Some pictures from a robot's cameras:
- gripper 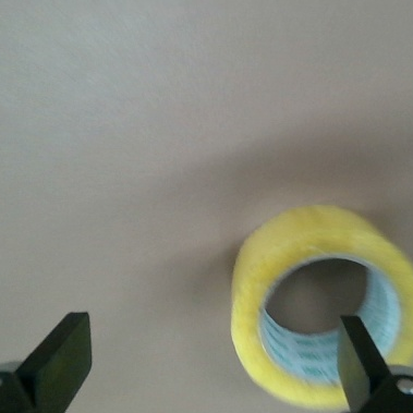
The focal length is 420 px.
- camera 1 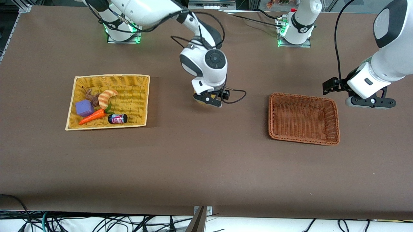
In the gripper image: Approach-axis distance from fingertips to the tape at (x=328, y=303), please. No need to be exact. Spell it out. Four inches
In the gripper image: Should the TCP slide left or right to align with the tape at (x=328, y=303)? Right
